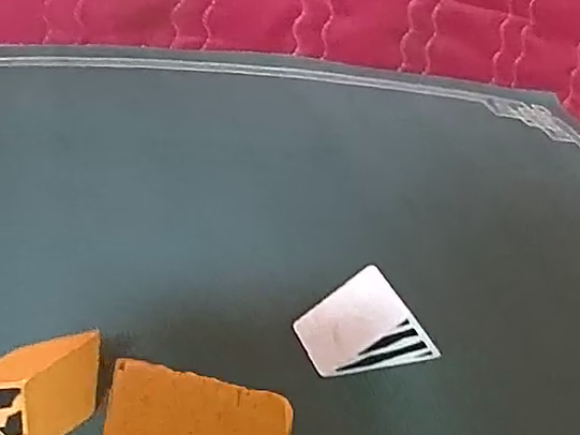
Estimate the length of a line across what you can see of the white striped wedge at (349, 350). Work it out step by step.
Actual size ≈ 4.3 cm
Edges: (318, 374), (407, 307)
Size in pixels = √((407 - 318)² + (374 - 307)²) = 111 px
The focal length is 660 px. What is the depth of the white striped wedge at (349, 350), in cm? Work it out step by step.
Distance = focal length × actual size / size in pixels = 660 × 4.3 / 111 = 25.6 cm
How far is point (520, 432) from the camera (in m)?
0.238
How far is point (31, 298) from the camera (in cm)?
26.3
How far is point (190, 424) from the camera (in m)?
0.109
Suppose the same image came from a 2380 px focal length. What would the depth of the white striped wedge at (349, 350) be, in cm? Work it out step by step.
Distance = focal length × actual size / size in pixels = 2380 × 4.3 / 111 = 92.2 cm
